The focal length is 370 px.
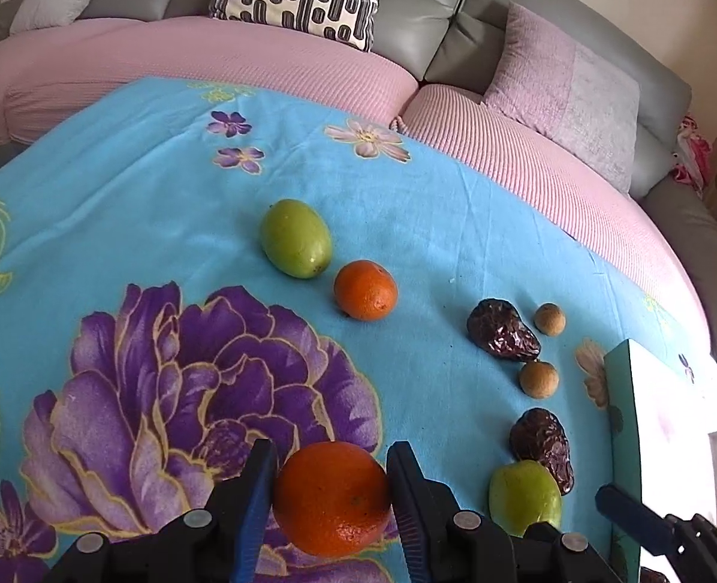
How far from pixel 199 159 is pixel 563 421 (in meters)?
0.316

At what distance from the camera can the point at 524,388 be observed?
20.5 centimetres

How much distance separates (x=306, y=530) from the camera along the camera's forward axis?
85mm

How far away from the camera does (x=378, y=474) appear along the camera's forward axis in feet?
0.323

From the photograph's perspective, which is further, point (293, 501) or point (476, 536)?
point (293, 501)

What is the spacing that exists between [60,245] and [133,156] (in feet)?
0.333

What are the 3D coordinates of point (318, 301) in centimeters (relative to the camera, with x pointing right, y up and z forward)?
(-2.2, -0.6, 20.0)

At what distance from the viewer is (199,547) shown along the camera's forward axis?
57mm

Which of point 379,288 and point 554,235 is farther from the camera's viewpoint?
point 554,235

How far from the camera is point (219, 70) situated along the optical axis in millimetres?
425

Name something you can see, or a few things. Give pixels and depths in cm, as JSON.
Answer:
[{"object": "blue cloth", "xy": [111, 182], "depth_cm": 20.6}, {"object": "orange tangerine", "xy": [332, 499], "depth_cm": 8.6}]

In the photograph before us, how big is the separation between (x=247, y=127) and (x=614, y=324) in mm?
395

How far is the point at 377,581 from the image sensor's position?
11.6 cm

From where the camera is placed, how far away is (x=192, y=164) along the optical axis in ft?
0.795

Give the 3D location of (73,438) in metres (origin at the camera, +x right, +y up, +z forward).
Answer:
(-0.117, -0.055, 0.109)

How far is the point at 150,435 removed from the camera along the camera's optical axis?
0.405 ft

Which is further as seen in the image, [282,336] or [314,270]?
[314,270]

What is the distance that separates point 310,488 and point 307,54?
0.650 m
